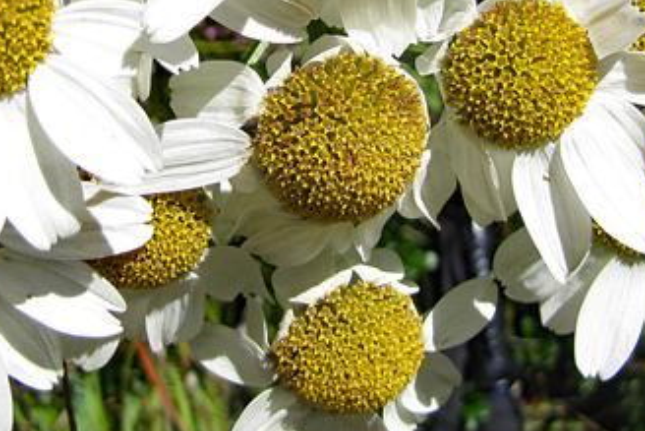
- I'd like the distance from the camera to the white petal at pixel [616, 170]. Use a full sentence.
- The estimated depth of the white petal at pixel [616, 170] from the camera is 0.077 metres.
